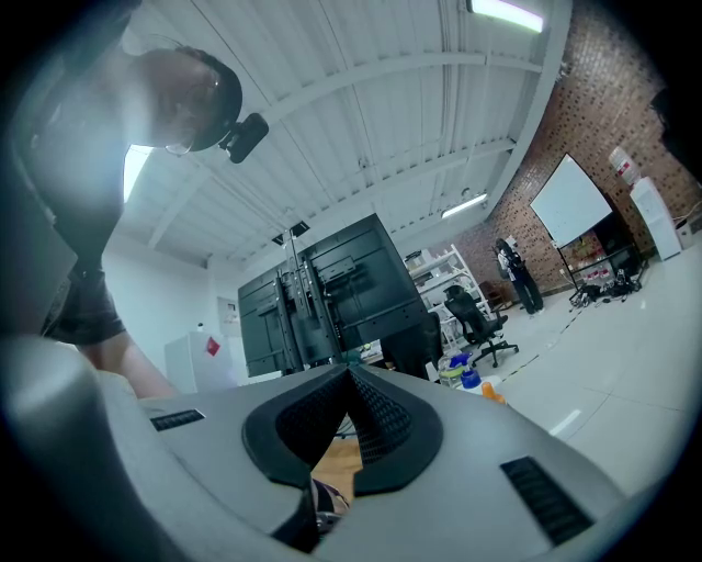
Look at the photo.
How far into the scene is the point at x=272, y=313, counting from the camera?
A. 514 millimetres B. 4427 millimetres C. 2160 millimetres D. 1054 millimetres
D
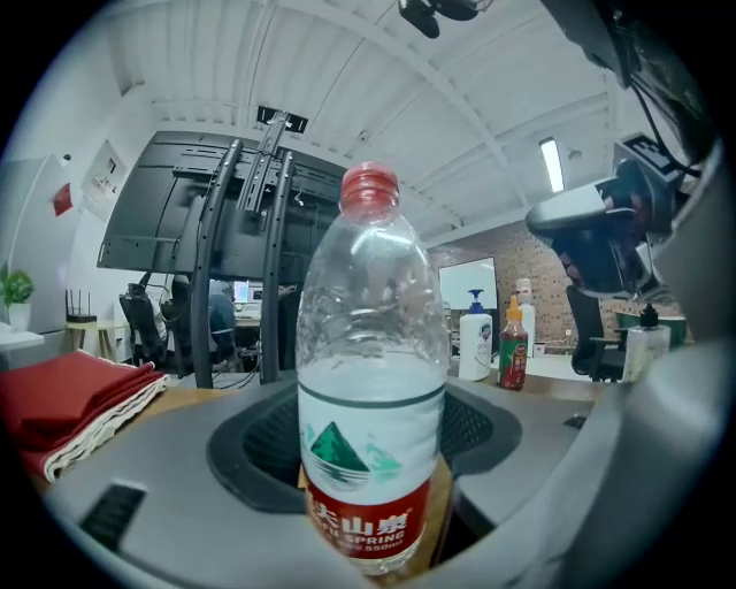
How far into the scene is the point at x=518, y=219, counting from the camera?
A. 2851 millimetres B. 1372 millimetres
A
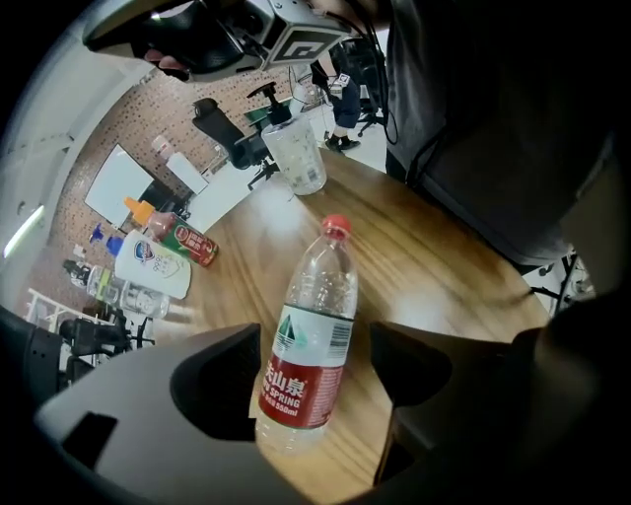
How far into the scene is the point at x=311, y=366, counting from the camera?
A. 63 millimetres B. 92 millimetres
B
